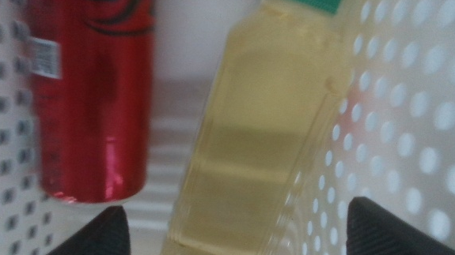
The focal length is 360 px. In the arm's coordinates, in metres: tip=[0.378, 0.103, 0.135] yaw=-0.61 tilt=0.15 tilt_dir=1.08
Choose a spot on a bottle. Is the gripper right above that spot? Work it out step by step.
Bottle: at (281, 86)
Where the gripper would land: (240, 144)
Error right in the image ≈ 0.026 m
Error up in the image ≈ 0.036 m
Image right, in the arm's axes = (cos(yaw), sin(yaw)) = (cos(-0.61), sin(-0.61)) = (0.820, -0.573)
Image up, in the arm's axes = (-sin(yaw), cos(yaw)) = (0.573, 0.820)
Move = error right × image right + error up × image up = 0.026 × (0.820, -0.573) + 0.036 × (0.573, 0.820) = (0.042, 0.015) m
Goal = tip + move = (0.378, 0.103) + (0.042, 0.015) = (0.420, 0.118) m
Length of the move = √(0.042² + 0.015²) = 0.045 m
Lined up (within 0.02 m)? 0.045 ≥ 0.02, so no
